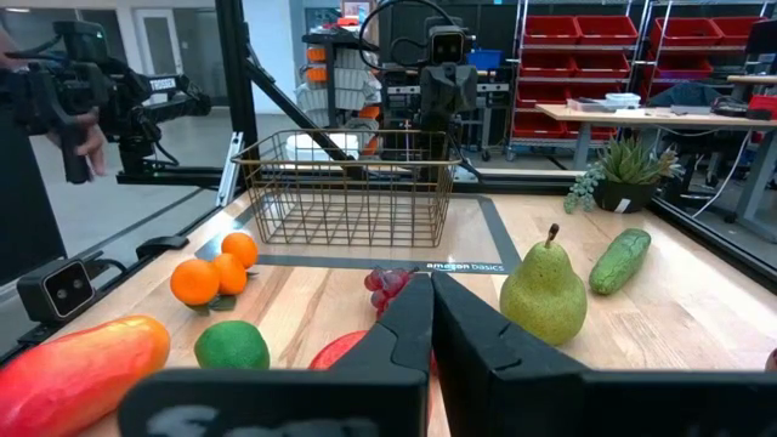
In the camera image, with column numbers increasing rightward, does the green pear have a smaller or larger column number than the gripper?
larger
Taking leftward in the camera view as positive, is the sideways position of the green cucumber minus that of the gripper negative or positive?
negative
